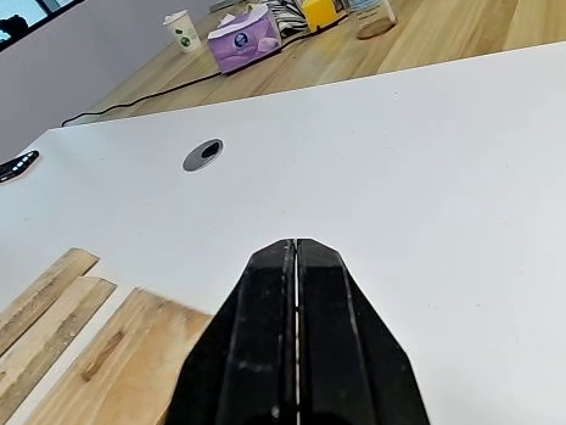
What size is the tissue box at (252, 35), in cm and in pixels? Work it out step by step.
Real size ≈ 12.2 cm
Opposite edges: (213, 53), (275, 25)
Size in pixels = √((275 - 213)² + (53 - 25)²) = 68 px
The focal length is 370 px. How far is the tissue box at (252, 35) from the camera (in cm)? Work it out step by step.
Depth = focal length × real size / size in pixels = 370 × 12.2 / 68 = 66.4 cm
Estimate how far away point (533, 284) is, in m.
0.20
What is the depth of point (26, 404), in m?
0.28
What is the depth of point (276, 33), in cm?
68.2
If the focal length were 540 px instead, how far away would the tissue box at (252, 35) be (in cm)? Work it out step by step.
Depth = focal length × real size / size in pixels = 540 × 12.2 / 68 = 96.9 cm
